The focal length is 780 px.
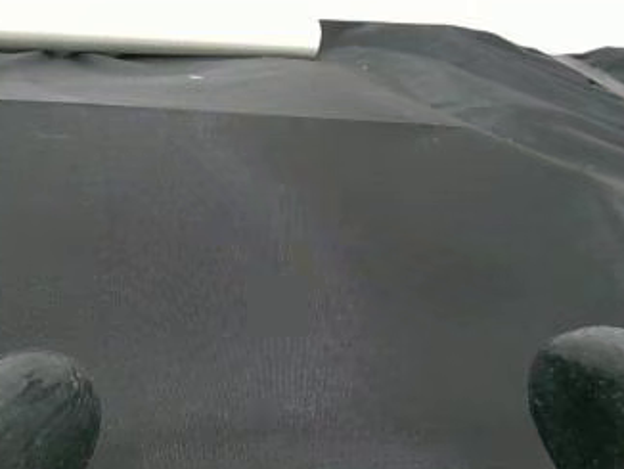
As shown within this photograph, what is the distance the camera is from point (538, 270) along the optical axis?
20.2 centimetres

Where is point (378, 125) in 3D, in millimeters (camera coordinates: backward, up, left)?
(-260, 35, -21)

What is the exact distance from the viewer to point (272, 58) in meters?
0.445

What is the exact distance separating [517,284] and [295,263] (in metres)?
0.055

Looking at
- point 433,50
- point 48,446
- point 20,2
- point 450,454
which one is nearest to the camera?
point 48,446

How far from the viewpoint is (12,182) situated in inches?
8.04

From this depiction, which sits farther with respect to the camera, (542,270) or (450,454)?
(542,270)

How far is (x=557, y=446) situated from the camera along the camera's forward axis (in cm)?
10.0

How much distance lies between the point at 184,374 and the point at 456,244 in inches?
3.39

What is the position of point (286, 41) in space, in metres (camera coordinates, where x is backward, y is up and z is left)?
(-0.444, 0.108, 0.015)

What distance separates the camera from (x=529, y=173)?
243 mm

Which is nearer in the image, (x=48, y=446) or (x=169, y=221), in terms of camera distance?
(x=48, y=446)

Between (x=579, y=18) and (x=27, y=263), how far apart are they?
0.468 m

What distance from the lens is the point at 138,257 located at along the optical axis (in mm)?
186

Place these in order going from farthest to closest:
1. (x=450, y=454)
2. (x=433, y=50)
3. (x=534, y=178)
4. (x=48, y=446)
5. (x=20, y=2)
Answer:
1. (x=433, y=50)
2. (x=20, y=2)
3. (x=534, y=178)
4. (x=450, y=454)
5. (x=48, y=446)

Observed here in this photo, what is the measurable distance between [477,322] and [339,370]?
0.126ft

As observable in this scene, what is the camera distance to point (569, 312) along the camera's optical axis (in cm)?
18.9

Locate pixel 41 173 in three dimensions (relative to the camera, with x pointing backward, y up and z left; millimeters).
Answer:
(-210, 17, 75)

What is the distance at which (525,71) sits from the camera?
1.491ft

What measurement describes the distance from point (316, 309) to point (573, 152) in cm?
17.6

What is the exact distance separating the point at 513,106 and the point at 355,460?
0.257 meters

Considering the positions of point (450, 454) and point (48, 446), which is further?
point (450, 454)

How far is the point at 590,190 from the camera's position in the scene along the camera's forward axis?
23.9 cm
